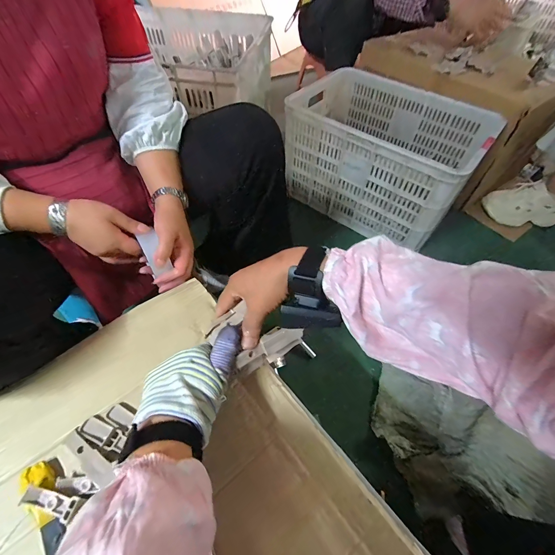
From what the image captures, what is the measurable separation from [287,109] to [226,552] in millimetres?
927

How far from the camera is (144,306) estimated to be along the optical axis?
442 mm

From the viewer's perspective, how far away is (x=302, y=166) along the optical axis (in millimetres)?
928

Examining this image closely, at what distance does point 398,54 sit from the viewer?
0.97 meters

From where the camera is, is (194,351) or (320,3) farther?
(320,3)

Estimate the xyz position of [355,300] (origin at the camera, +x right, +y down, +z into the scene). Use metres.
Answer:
(0.068, 0.020, 0.253)

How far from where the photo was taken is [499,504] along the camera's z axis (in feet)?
1.51

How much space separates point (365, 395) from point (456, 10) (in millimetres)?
1305

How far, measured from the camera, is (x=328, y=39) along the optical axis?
1190mm

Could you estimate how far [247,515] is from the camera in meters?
0.31

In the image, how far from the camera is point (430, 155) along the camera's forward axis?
0.96 meters

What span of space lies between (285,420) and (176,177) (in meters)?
0.43

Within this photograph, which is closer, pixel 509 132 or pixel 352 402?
pixel 352 402

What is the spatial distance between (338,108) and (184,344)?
999 millimetres

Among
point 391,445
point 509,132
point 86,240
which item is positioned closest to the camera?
point 86,240

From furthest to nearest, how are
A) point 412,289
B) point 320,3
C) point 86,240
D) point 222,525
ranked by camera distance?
point 320,3 > point 86,240 > point 222,525 > point 412,289

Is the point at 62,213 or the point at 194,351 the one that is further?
the point at 62,213

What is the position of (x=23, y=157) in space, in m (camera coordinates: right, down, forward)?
(-0.360, -0.170, 0.411)

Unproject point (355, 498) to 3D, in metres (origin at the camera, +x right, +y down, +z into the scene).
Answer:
(0.085, 0.243, 0.319)

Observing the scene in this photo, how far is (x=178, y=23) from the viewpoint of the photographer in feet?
3.21

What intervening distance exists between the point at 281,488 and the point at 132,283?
1.617ft

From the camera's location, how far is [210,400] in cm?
30.3

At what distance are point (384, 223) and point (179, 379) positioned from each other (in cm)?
74.8
